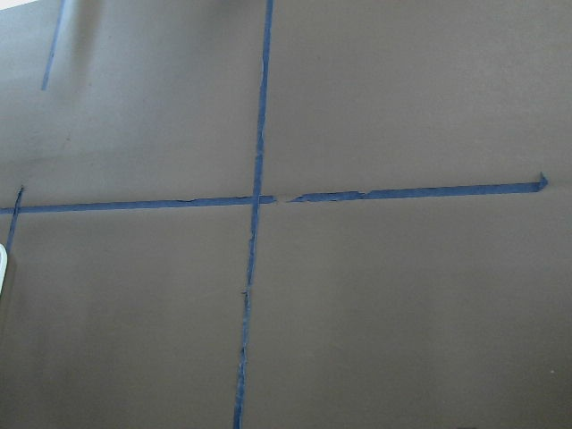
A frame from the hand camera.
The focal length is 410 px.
Judge whether point column 397, row 222 lies more than 20 centimeters away from the camera. Yes or no?
Answer: yes
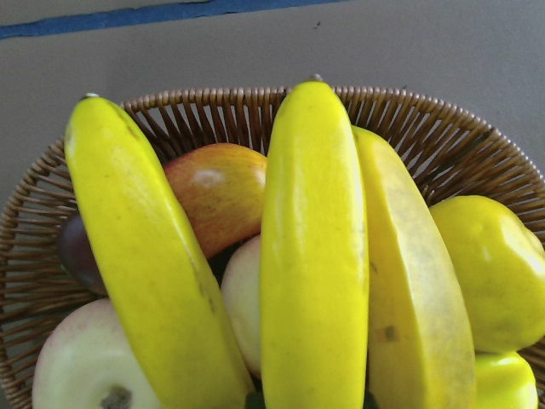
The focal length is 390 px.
Judge whether point column 8, row 320 lies more than 39 centimeters away from the camera. Yes or no?
Answer: no
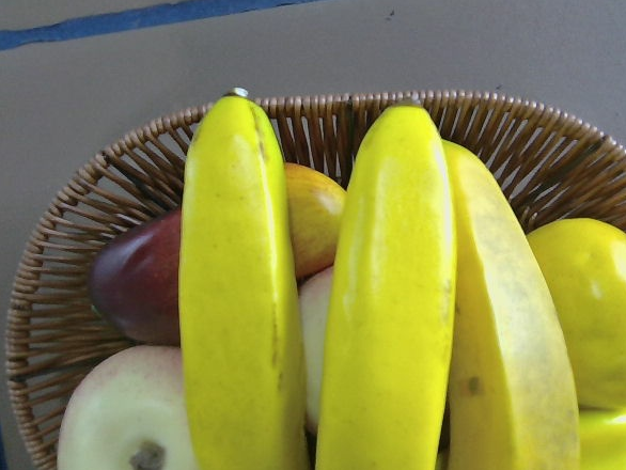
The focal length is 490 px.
Judge whether point column 604, row 406 lies more than 14 centimeters away from the camera. Yes or no?
Answer: yes
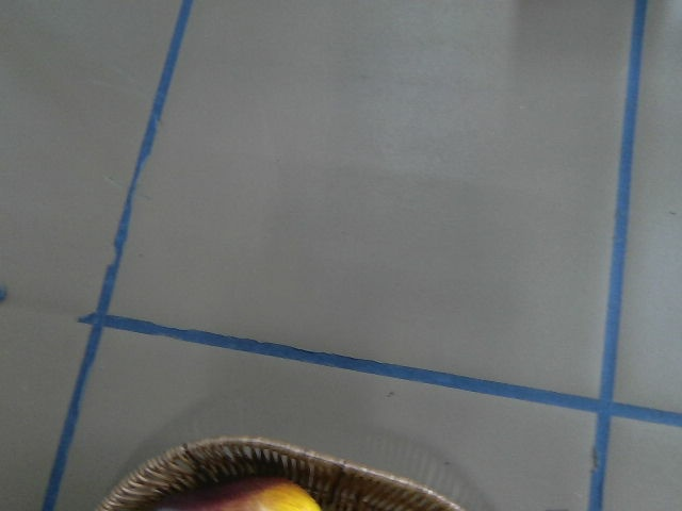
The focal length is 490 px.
Judge whether point column 324, row 244 lies more than 20 centimeters away from the camera. Yes or no?
Answer: yes
